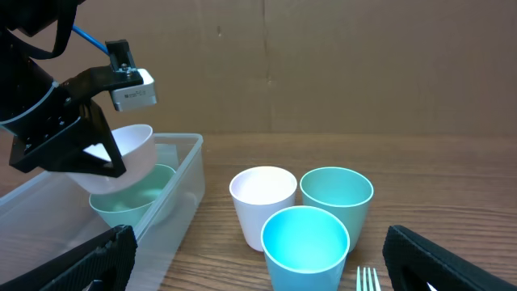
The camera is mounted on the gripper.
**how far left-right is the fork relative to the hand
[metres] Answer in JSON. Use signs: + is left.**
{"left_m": -0.126}

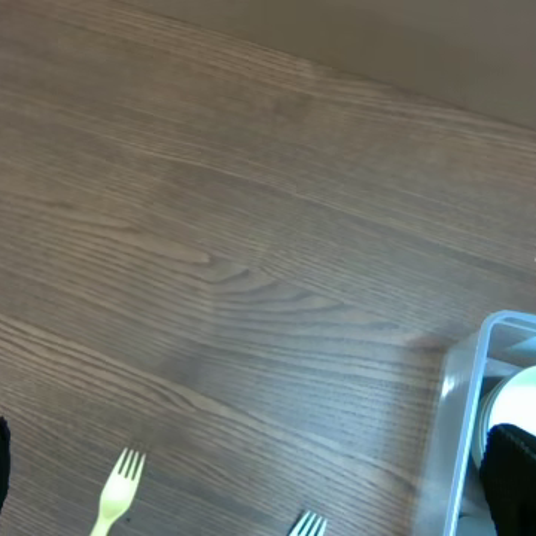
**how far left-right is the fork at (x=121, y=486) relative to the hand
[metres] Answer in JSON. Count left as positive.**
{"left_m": 0.107}

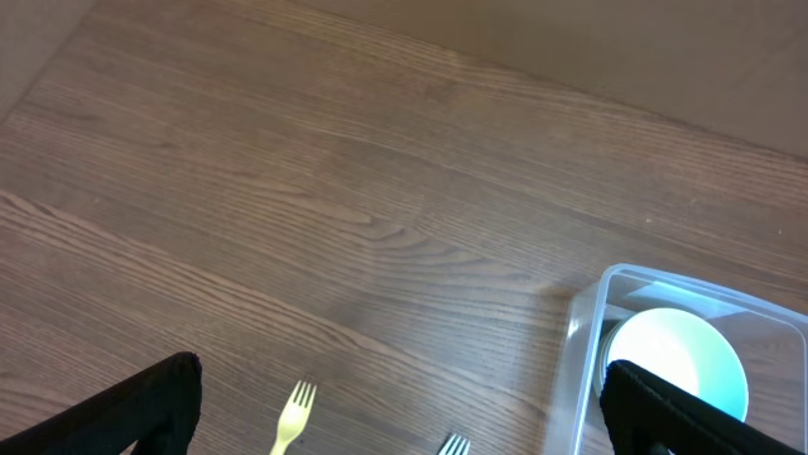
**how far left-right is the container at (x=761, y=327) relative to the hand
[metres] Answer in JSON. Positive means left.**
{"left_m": -0.317}

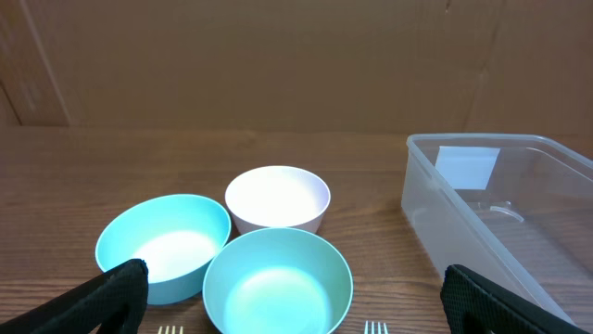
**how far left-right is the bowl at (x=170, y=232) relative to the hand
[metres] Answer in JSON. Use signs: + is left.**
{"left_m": 0.143}

